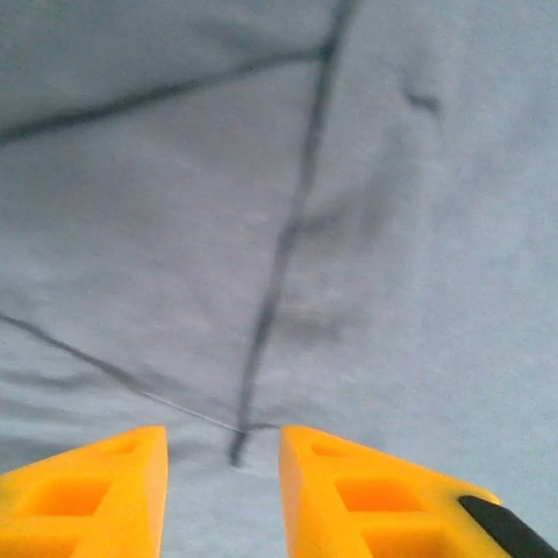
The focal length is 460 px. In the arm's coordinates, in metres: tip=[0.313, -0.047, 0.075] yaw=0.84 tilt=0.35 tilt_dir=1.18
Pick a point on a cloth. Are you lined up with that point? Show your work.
Cloth: pixel (222, 221)
Going straight down, the gripper lands at: (159, 327)
Error right in the image ≈ 0.021 m
Error up in the image ≈ 0.034 m
Image right, in the arm's axes = (cos(yaw), sin(yaw)) = (cos(0.84), sin(0.84)) = (0.667, 0.745)
Image up, in the arm's axes = (-sin(yaw), cos(yaw)) = (-0.745, 0.667)
Move = error right × image right + error up × image up = 0.021 × (0.667, 0.745) + 0.034 × (-0.745, 0.667) = (-0.011, 0.038) m
Goal = tip + move = (0.313, -0.047) + (-0.011, 0.038) = (0.302, -0.009) m
Length of the move = √((-0.011)² + 0.038²) = 0.040 m
Lined up (within 0.02 m)? 0.040 ≥ 0.02, so no
